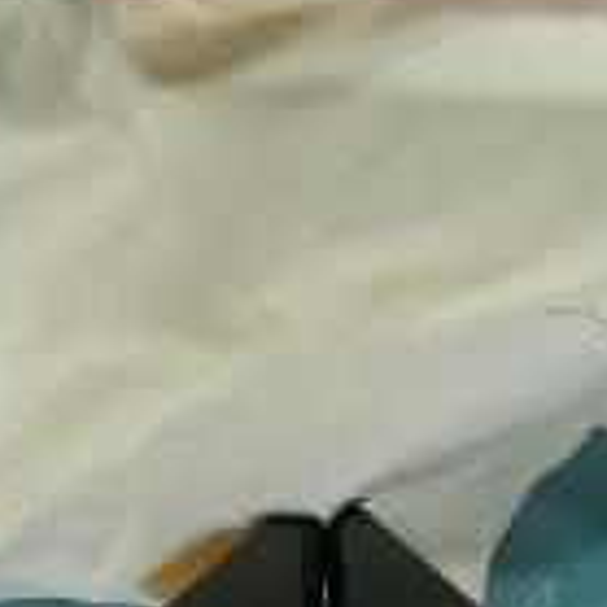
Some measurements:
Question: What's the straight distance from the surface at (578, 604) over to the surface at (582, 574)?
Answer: approximately 1.1 centimetres

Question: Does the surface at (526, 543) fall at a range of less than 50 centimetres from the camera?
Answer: yes

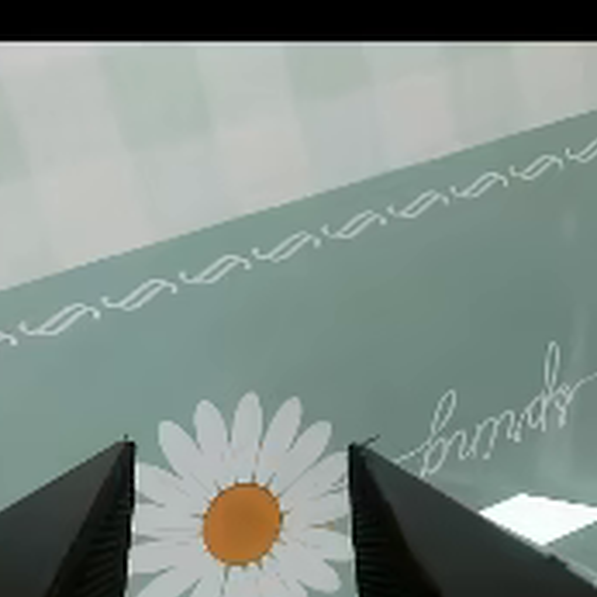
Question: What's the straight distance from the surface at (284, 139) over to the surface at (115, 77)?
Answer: approximately 7.7 centimetres

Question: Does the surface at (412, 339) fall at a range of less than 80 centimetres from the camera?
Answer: yes

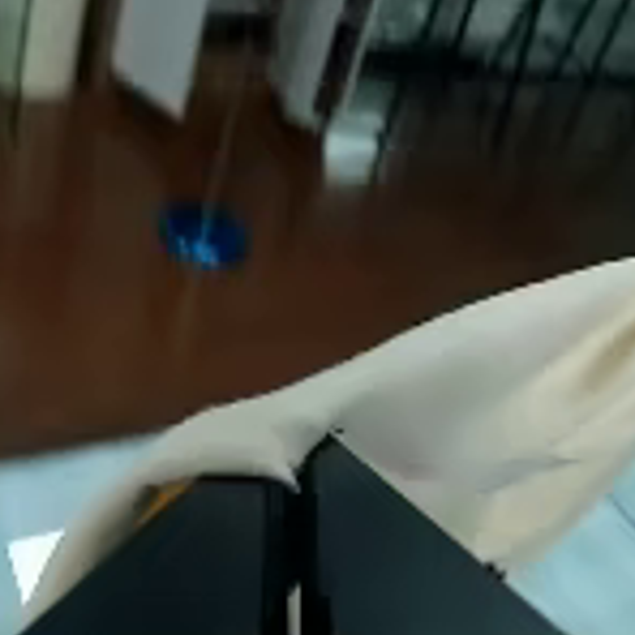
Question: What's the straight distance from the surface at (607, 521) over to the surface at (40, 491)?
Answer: approximately 53.6 centimetres

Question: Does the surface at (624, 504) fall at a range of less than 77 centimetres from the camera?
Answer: no

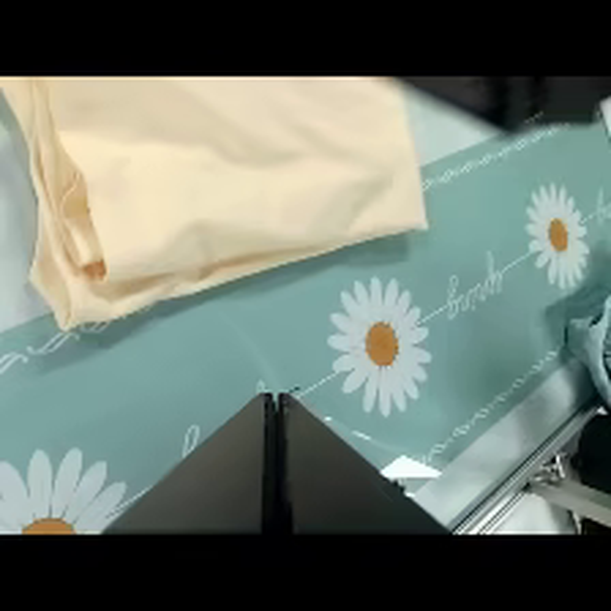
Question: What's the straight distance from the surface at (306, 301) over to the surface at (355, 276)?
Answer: approximately 5.8 centimetres

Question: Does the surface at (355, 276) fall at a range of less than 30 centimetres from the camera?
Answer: no

